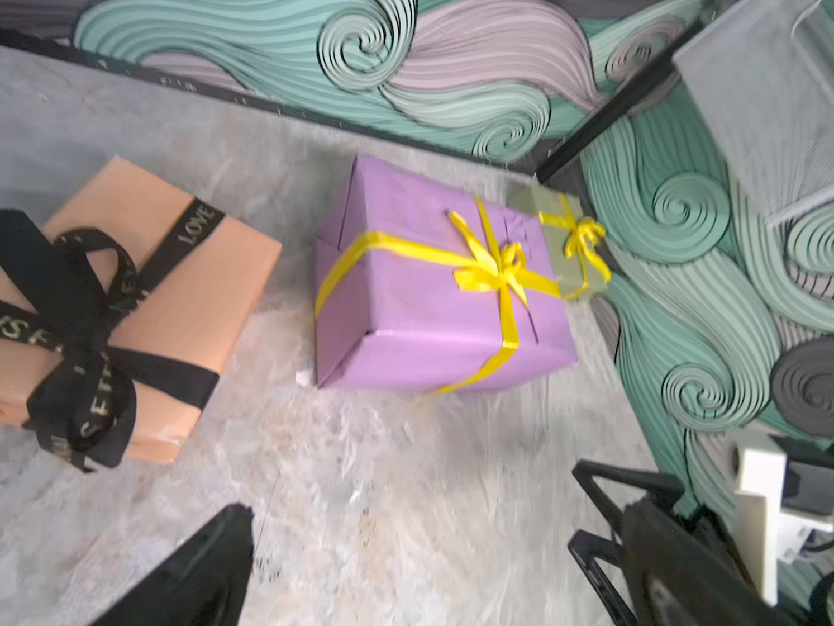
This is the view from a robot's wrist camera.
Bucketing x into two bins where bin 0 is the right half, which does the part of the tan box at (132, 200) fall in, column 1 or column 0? Column 1
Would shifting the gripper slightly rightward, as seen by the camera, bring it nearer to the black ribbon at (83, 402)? No
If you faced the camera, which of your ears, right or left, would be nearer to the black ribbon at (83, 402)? Right
